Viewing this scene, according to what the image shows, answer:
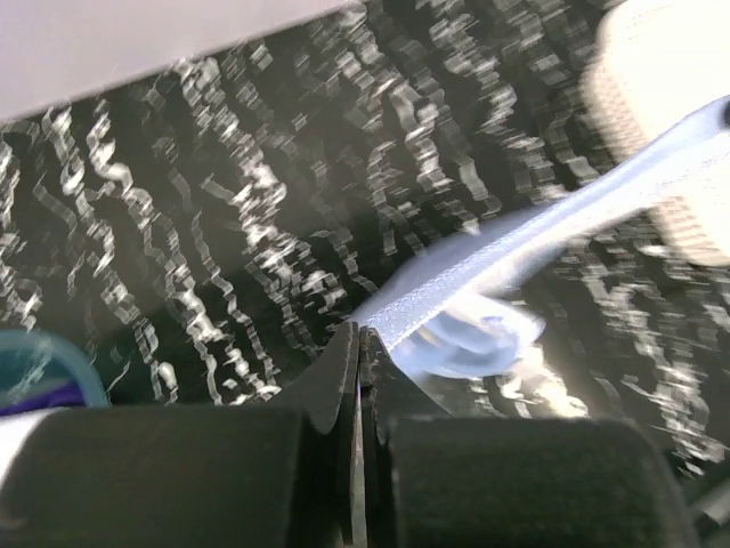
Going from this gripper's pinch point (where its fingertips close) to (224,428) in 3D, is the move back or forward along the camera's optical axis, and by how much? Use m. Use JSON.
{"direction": "back", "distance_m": 0.107}

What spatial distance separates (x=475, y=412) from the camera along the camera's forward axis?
7.6cm

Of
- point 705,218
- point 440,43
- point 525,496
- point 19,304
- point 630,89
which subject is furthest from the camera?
point 440,43

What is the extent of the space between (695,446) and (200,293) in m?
0.489

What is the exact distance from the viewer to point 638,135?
20.70 inches

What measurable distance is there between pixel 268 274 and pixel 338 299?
0.081 meters

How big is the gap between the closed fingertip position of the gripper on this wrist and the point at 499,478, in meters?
0.115

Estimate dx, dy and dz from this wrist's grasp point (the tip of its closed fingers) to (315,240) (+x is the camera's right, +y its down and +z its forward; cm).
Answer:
(-5.6, -6.2, 35.7)

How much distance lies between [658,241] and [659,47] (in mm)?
266

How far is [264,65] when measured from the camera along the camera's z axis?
550 mm

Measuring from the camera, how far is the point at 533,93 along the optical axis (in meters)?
0.589

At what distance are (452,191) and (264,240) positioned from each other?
0.232 meters

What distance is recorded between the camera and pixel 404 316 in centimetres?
15.7

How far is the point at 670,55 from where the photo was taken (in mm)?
589

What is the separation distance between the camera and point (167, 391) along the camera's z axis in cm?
45.1

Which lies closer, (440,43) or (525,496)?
(525,496)

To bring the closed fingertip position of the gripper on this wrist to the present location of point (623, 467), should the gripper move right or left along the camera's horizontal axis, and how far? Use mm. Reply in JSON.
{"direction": "right", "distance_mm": 20}

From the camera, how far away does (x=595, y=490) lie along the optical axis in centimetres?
3.0

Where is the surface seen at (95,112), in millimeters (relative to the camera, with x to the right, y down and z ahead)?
(-315, -192, 511)

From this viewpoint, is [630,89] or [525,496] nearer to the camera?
[525,496]

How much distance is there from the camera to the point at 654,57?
0.586 metres

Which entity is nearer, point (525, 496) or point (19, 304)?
point (525, 496)

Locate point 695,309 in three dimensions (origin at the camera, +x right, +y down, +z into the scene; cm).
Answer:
(40.6, 3.9, 54.4)

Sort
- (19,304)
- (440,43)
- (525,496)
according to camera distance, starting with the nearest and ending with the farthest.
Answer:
(525,496), (19,304), (440,43)

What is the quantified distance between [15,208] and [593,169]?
68.4 cm

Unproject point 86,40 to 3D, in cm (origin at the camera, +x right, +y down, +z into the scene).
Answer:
(-29.1, -24.6, 45.6)

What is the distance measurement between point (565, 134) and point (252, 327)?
18.28 inches
